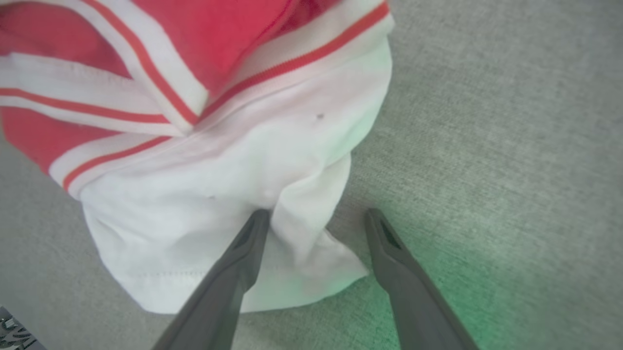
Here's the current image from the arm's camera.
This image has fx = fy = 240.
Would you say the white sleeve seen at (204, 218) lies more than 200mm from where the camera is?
no
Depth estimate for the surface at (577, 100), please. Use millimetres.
roughly 88mm
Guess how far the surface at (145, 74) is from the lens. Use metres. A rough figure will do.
roughly 0.07m
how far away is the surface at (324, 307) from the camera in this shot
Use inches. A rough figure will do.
roughly 4in
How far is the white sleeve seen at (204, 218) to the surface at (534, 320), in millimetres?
roughly 131mm
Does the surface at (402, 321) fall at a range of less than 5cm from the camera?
no
